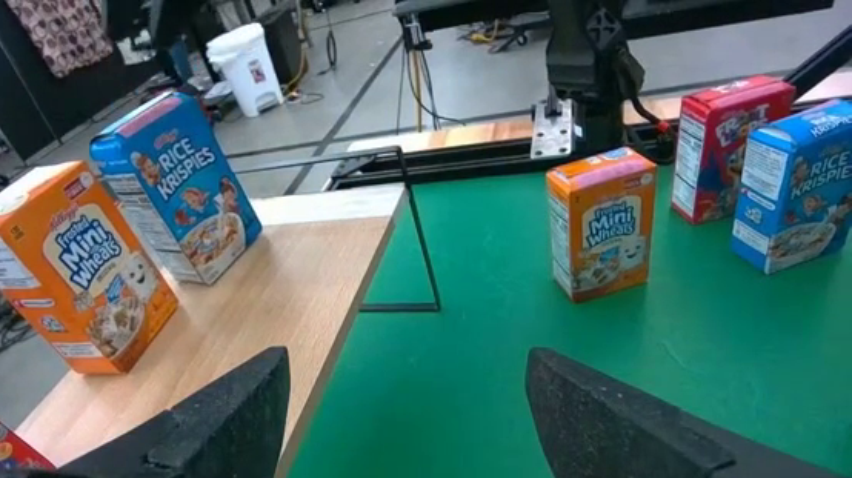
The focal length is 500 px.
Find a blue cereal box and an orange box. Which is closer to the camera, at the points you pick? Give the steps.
Blue cereal box: at (166, 171), depth: about 35.2 cm
Orange box: at (46, 239), depth: about 28.0 cm
Depths: 28.0 < 35.2
Closer to the camera: orange box
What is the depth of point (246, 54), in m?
3.89
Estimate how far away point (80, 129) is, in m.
5.28
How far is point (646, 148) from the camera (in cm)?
60.9
